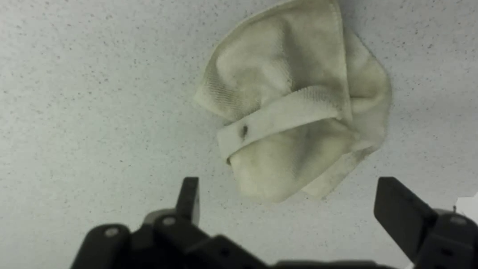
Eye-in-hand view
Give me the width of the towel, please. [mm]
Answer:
~157 mm
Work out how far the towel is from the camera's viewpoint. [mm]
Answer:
~285 mm
